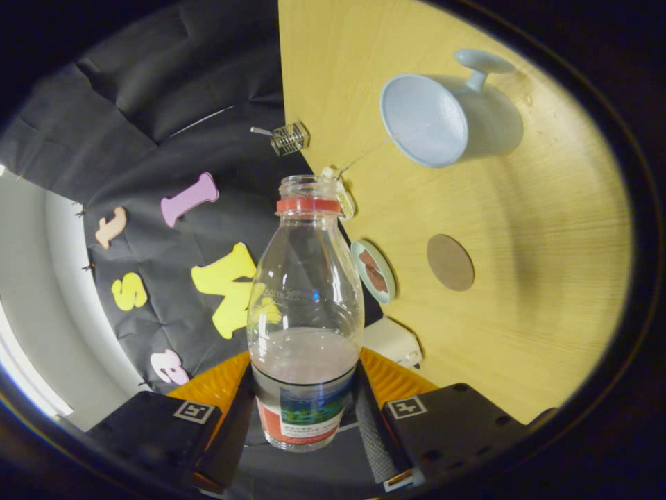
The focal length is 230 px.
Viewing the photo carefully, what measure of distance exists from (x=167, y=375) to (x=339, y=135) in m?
1.39

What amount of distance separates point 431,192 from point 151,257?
1.09 metres

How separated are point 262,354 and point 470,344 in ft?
1.36

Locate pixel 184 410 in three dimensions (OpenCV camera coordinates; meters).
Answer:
(-0.052, 0.070, 0.050)

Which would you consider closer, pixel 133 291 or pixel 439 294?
pixel 439 294

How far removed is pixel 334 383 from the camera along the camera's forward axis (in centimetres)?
9.4

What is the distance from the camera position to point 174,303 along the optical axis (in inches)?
31.17

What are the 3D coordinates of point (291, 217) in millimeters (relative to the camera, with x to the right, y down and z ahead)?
(-19, -17, 101)

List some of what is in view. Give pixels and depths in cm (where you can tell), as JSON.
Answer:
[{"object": "round brown coaster", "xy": [450, 262], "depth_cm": 33.0}, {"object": "small dish", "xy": [375, 271]}, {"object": "white box", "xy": [394, 340], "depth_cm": 52.7}, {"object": "yellow wooden table", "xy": [543, 278]}, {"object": "light blue cup", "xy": [424, 119], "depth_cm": 12.6}, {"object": "clear plastic bottle", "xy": [304, 292]}]

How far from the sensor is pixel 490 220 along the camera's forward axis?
8.72 inches

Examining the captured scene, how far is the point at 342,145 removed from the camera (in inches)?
18.57

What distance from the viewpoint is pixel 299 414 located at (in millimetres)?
87

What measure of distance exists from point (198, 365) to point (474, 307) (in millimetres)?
1087

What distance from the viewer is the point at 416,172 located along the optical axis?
308mm

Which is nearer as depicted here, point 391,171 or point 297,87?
point 391,171

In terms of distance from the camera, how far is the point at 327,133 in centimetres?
49.7

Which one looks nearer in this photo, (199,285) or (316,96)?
(316,96)

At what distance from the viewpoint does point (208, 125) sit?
0.82 m
